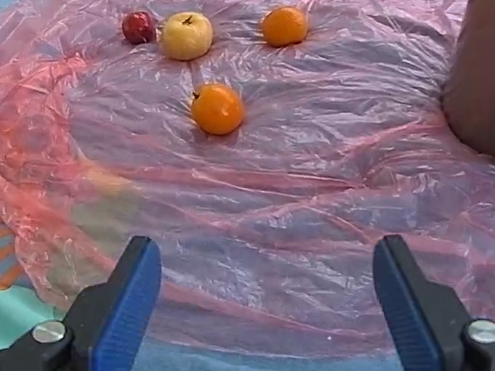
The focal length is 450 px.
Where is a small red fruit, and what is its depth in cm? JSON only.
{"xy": [139, 27], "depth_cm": 46.2}
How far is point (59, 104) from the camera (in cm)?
38.6
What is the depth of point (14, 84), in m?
0.394
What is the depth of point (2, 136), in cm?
35.6
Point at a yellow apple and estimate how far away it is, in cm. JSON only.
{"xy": [187, 35], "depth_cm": 42.9}
